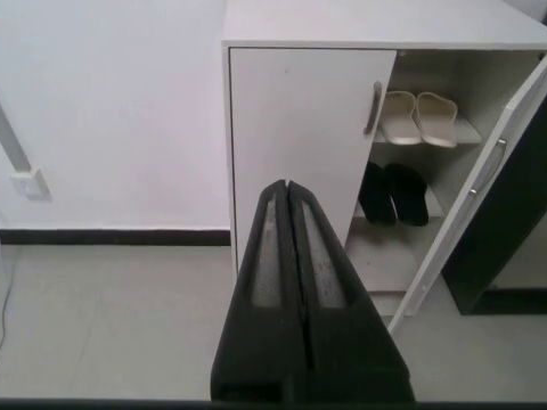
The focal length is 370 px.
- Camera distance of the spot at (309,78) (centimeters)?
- Roughly 55.8 cm.
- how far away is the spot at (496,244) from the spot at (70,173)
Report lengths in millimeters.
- Best guess: 1110 mm.
